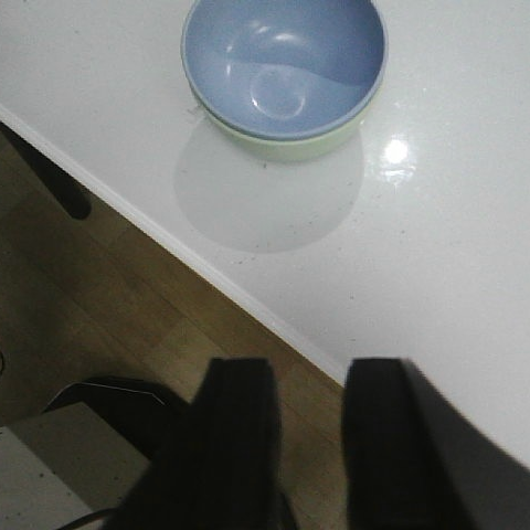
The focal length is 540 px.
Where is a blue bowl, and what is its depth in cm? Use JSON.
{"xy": [284, 71], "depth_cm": 43.2}
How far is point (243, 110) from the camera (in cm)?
41.3
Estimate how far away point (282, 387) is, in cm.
111.1
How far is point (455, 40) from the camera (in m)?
0.450
